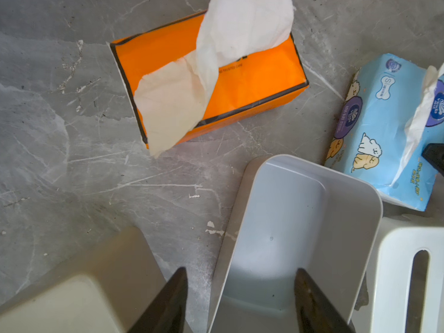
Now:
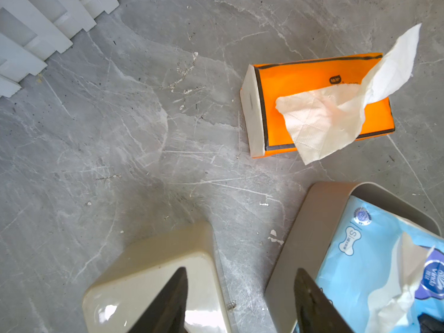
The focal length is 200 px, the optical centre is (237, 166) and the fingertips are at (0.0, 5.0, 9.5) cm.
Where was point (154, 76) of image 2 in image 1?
[38, 80]
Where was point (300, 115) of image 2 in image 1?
[156, 94]
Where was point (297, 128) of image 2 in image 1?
[153, 111]
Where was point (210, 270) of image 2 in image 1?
[94, 292]
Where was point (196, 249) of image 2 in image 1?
[76, 273]
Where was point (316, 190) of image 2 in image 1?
[249, 169]
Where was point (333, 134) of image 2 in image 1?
[193, 110]
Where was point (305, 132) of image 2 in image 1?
[163, 114]
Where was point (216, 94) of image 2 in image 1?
[115, 85]
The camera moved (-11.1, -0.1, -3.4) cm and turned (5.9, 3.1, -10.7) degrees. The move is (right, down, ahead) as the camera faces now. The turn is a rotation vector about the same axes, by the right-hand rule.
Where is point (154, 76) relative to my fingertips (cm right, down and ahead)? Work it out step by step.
In image 1: (38, 80)
Lens distortion: small
With the camera's turn undone = (38, 80) rotated by (-5.9, -3.1, 10.7) degrees = (44, 63)
Disparity in x = 44 - 154 = -110 px
Pixels from centre = 44 - 237 = -193 px
Depth = (focal length * move right - pixels from centre * move ahead) / disparity = (200 * (-11.1) - (-193) * (-3.4)) / (-110) = (-2220 - 656.2) / (-110) = -2876.2 / (-110) = 26.1 cm
Right of the camera ≈ -11.0 cm
Down from the camera ≈ -11.0 cm
Offset = (right, down, depth) - fingertips = (-11.0, -11.0, 26.1) - (0.0, 5.0, 9.5) = (-11.0, -16.0, 16.6) cm
Between the fingers? no
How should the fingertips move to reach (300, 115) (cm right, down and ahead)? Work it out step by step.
In image 1: (156, 94)
Lens distortion: small
With the camera's turn undone = (156, 94) rotated by (-5.9, -3.1, 10.7) degrees = (159, 101)
Disparity in x = 159 - 300 = -141 px
Pixels from centre = 159 - 237 = -78 px
Depth = (focal length * move right - pixels from centre * move ahead) / disparity = (200 * (-11.1) - (-78) * (-3.4)) / (-141) = (-2220 - 265.2) / (-141) = -2485.2 / (-141) = 17.6 cm
Right of the camera ≈ 5.6 cm
Down from the camera ≈ -4.2 cm
Offset = (right, down, depth) - fingertips = (5.6, -4.2, 17.6) - (0.0, 5.0, 9.5) = (5.6, -9.2, 8.1) cm
Between the fingers? no
